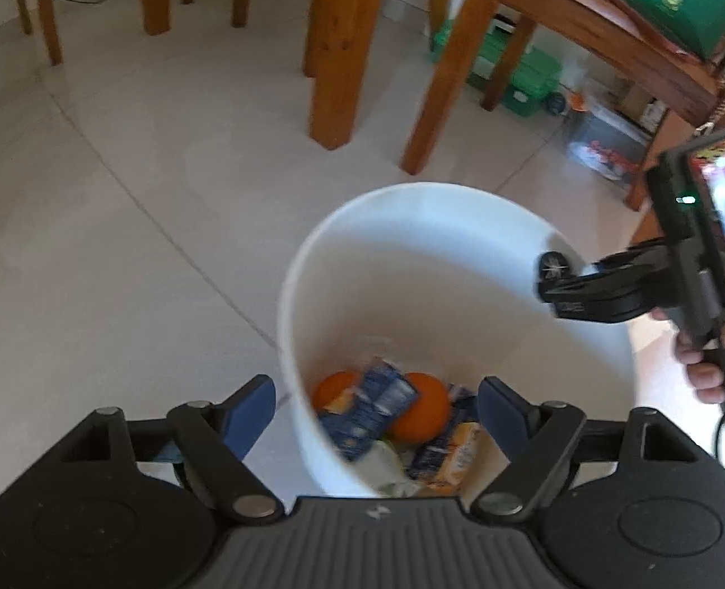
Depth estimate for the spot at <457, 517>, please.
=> 5.7 centimetres.
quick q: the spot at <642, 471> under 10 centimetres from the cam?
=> Yes.
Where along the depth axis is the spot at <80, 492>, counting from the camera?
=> 5.5 centimetres.
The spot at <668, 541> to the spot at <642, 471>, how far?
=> 2.0 centimetres.
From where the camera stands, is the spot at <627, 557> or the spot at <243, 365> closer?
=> The spot at <627, 557>.
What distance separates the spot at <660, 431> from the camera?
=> 7.5 centimetres.
